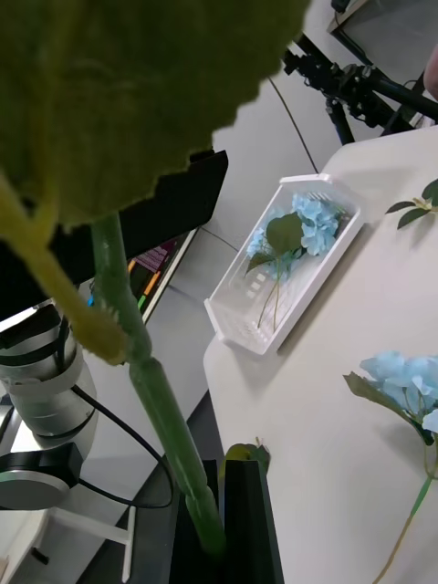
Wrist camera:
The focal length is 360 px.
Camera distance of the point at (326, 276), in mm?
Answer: 660 millimeters
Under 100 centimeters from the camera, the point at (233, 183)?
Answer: no
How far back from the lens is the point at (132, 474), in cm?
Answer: 291 centimeters
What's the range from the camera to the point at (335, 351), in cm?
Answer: 57 centimeters
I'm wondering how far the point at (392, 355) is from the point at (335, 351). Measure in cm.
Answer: 25 centimeters
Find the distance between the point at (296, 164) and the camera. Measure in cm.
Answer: 242 centimeters
